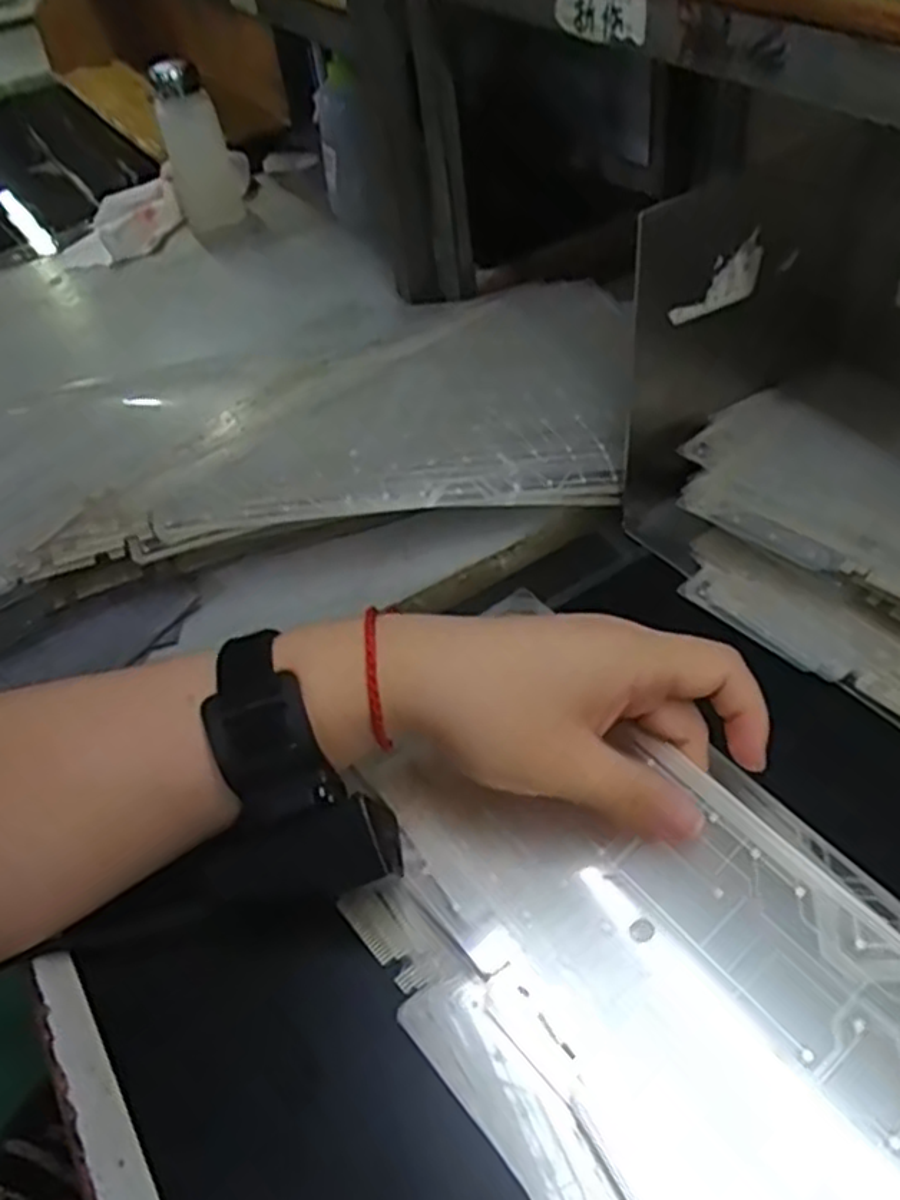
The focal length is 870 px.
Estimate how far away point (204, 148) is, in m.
0.77
